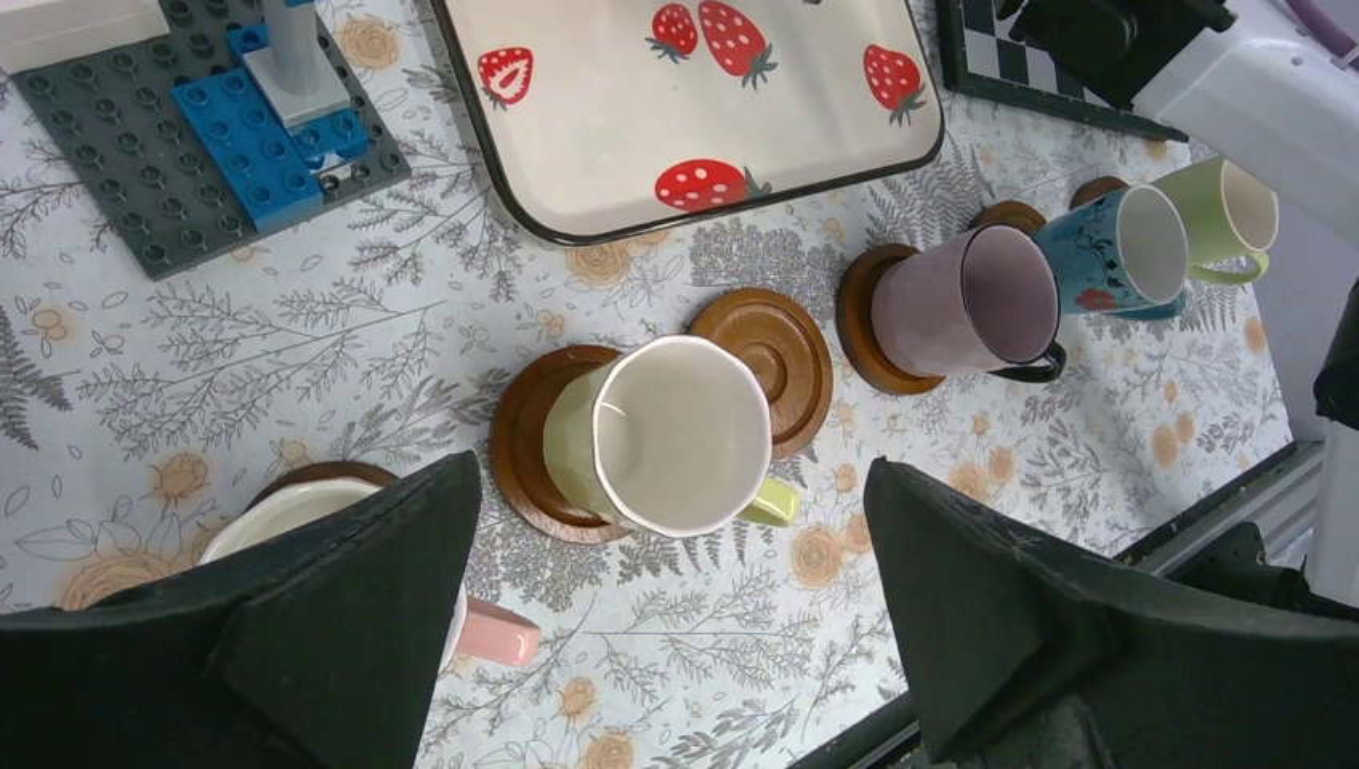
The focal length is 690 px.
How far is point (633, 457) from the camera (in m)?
0.39
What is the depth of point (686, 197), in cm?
43.0
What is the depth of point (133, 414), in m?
0.30
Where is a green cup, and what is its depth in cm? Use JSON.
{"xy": [1225, 201], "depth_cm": 51.1}
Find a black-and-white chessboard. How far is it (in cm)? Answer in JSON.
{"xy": [997, 71], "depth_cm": 55.4}
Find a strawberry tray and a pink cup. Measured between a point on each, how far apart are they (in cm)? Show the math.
Strawberry tray: at (662, 112), depth ≈ 43.1 cm
Pink cup: at (987, 295), depth ≈ 46.5 cm
Difference in the image plane ≈ 24.5 cm
Depth difference = 46.5 - 43.1 = 3.4 cm
Distance = √(difference in the image plane² + depth difference²) = √(24.5² + 3.4²) = 24.7 cm
